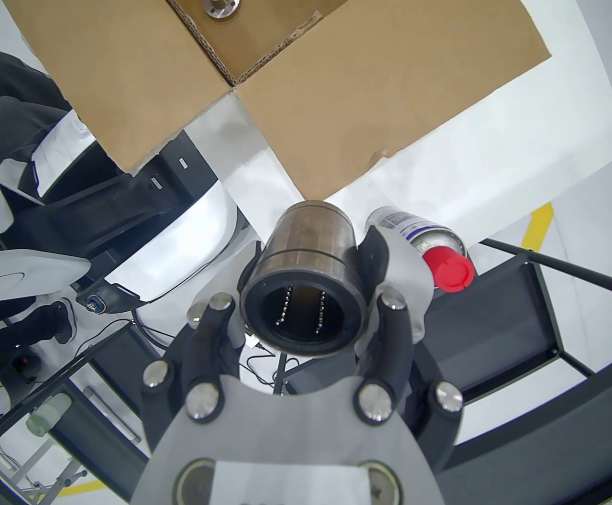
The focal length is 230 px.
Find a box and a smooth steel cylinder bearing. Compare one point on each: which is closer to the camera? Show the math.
Box: pixel (338, 83), depth ≈ 17.9 cm
Smooth steel cylinder bearing: pixel (302, 302), depth ≈ 11.0 cm
Compare the depths: 11.0 < 17.9
Closer to the camera: smooth steel cylinder bearing
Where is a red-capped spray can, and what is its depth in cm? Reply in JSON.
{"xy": [438, 244], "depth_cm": 20.7}
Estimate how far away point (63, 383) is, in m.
0.782
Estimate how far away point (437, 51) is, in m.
0.163
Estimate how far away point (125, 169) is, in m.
0.202
